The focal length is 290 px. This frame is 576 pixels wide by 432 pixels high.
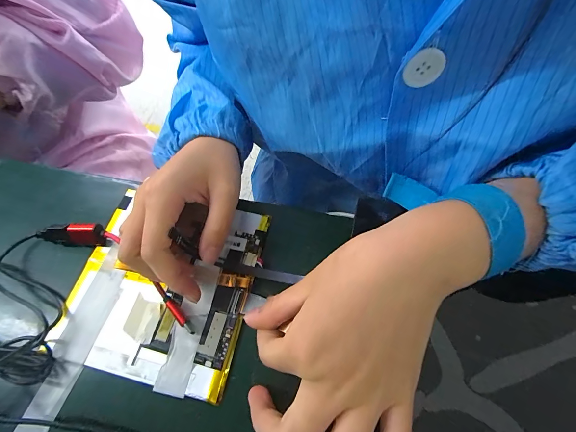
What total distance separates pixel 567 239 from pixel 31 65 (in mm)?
484

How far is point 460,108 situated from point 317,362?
0.489ft

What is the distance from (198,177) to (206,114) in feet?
0.219

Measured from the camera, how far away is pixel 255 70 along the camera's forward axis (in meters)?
0.192

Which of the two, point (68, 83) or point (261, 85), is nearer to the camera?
point (261, 85)

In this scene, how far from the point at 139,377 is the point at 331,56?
22.5 cm

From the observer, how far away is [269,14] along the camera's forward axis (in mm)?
162

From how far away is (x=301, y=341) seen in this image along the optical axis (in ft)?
0.440

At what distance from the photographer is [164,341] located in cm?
18.8

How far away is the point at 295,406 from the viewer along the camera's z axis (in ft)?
0.462

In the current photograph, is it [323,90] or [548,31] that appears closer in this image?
[548,31]

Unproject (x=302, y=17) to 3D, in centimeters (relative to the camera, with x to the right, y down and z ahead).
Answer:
(0.8, -10.7, 15.6)

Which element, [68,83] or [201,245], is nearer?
[201,245]

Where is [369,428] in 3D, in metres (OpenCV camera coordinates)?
(0.035, 0.093, 0.131)

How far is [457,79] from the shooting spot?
153 mm

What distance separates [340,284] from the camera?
0.141 m

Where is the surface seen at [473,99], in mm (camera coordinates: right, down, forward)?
(96, -61, 154)

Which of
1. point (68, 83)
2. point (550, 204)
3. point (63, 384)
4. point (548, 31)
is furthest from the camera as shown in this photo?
point (68, 83)

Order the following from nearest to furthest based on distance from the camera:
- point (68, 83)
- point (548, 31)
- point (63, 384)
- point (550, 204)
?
point (548, 31), point (550, 204), point (63, 384), point (68, 83)

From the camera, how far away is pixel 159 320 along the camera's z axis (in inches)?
7.59

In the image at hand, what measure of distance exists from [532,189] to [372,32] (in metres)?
0.114

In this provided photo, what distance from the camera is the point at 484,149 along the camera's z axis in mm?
160

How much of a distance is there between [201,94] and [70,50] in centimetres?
21.2
